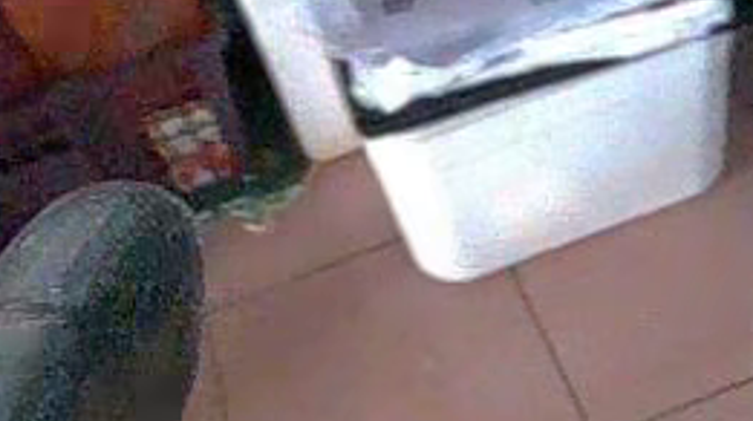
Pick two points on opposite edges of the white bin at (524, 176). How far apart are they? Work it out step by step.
Real size ≈ 29.5 cm
Edge pixels: (397, 215), (726, 117)
Size in pixels = √((726 − 397)² + (215 − 117)²) = 343 px
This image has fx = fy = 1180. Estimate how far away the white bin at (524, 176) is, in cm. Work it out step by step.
Depth = focal length × real size ÷ size in pixels = 1180 × 29.5 ÷ 343 = 101.5 cm
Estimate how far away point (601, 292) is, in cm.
103.7
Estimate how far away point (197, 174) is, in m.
1.18
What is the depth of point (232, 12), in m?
1.14
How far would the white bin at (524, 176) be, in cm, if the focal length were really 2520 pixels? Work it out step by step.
Depth = focal length × real size ÷ size in pixels = 2520 × 29.5 ÷ 343 = 216.7 cm
